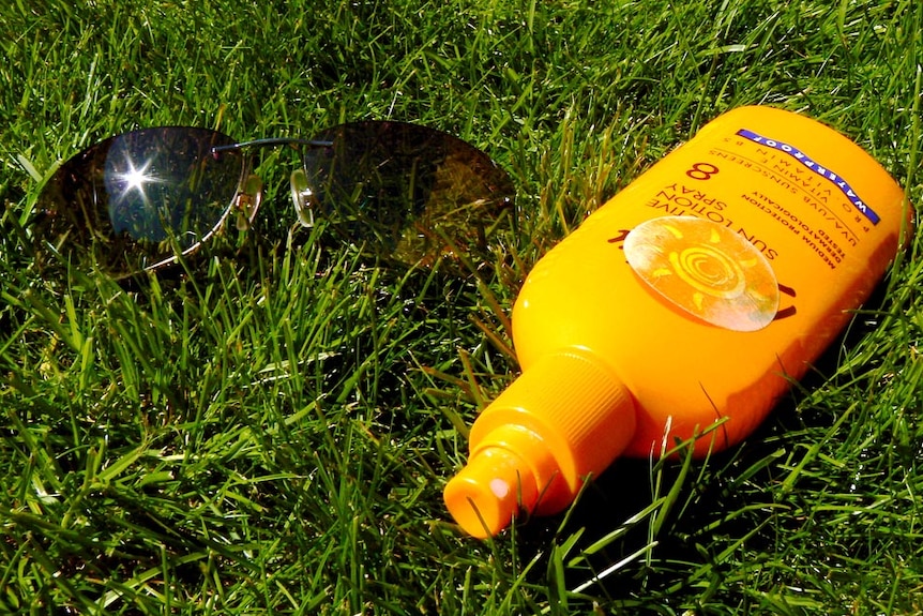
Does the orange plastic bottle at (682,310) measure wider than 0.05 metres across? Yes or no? yes
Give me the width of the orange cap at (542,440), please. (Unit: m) 0.029 metres
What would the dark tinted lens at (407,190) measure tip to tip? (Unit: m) 0.065 metres
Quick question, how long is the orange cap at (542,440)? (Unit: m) 0.052 metres
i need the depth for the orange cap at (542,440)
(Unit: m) 0.393 metres
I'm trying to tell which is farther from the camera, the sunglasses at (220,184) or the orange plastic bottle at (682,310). the sunglasses
